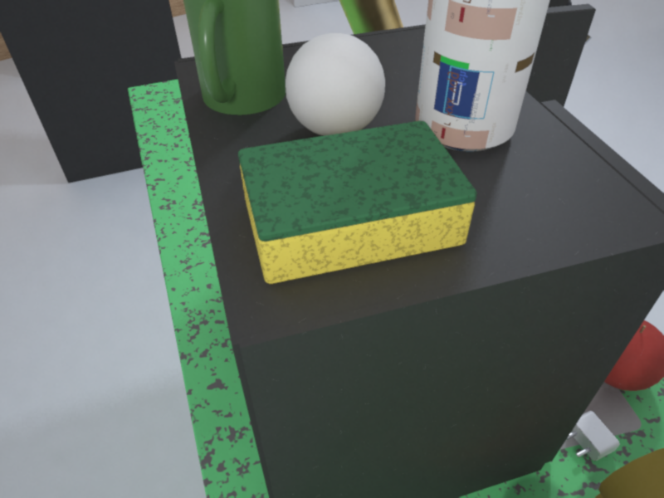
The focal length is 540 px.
Which is nearer in depth, the charger at (593, 436) or the mug at (237, 53)?
A. the mug
B. the charger
A

Depth check: which is nearer the camera, the sponge at (353, 199) or the ball at (334, 84)?
A. the ball
B. the sponge
B

The spot at (153, 154) and the spot at (23, 344): how much farther off is the second one?
A. 132 mm
B. 224 mm
C. 645 mm
D. 381 mm
C

Determine the distance from the spot at (560, 407) to the ball at (334, 84).
A. 459 mm
B. 307 mm
C. 1033 mm
D. 689 mm
B

I'd like the distance from the camera to the spot at (560, 407).
A. 670 mm
B. 429 mm
B

the depth at the spot at (385, 223)?
A. 445 mm
B. 271 mm
B

please estimate depth for the spot at (433, 61)
A. 549 mm
B. 910 mm
C. 200 mm
D. 332 mm
D

